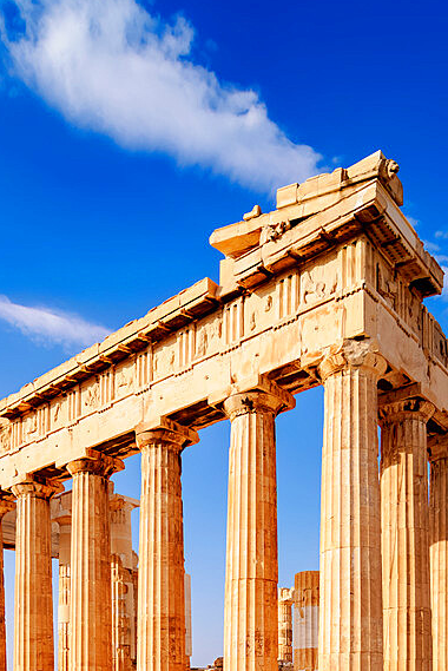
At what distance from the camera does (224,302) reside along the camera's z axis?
22773mm

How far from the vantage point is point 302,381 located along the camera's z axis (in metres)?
21.3

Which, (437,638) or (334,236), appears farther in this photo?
(437,638)

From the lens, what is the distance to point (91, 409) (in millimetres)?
28244

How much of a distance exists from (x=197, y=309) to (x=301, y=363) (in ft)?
14.5

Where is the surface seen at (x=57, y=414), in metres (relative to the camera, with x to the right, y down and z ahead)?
(-5.19, 2.45, 30.10)

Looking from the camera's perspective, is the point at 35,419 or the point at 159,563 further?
the point at 35,419

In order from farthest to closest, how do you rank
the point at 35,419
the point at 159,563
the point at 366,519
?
the point at 35,419
the point at 159,563
the point at 366,519

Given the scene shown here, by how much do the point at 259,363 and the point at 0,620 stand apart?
18.6 metres

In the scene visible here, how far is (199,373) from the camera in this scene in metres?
23.3

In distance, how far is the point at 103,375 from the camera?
28061 mm

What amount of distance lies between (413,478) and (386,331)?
3.58 meters

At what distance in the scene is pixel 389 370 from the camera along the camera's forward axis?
19.8m

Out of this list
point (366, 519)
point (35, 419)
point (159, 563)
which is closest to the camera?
point (366, 519)

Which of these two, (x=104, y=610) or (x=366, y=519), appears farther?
(x=104, y=610)

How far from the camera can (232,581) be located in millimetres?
20936

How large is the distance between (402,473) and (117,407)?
360 inches

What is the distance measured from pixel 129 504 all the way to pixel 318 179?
2628cm

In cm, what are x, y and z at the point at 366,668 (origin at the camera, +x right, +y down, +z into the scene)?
(253, 591, 1746)

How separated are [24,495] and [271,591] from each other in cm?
1289

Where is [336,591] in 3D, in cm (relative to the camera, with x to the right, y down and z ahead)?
(206, 466, 1783)

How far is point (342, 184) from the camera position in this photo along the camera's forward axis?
19194 mm

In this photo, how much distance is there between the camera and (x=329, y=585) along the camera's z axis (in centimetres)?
1798
